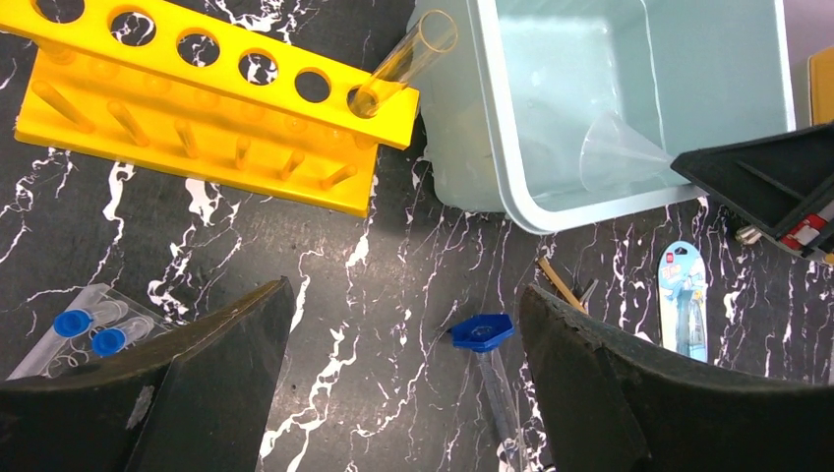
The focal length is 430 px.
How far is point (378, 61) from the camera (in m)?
0.367
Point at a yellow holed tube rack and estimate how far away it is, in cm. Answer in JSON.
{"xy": [250, 127], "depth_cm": 31.1}
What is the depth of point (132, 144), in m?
0.281
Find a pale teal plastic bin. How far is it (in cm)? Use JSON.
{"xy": [676, 63], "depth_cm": 40.7}
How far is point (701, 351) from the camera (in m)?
0.476
